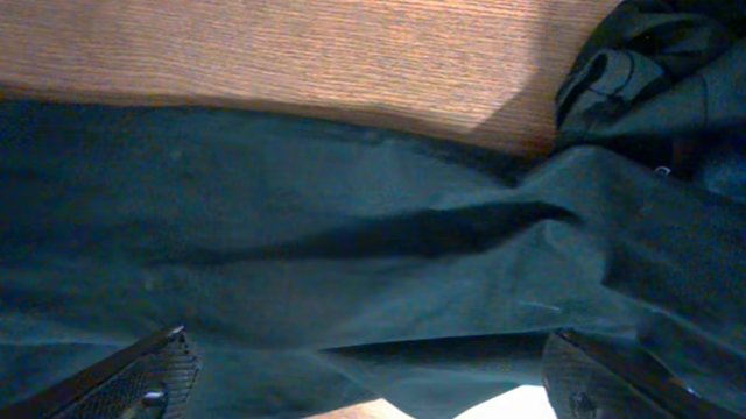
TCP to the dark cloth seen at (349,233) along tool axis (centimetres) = 17.9
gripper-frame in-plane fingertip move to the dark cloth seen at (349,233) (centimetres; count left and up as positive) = +1.7, -6.4
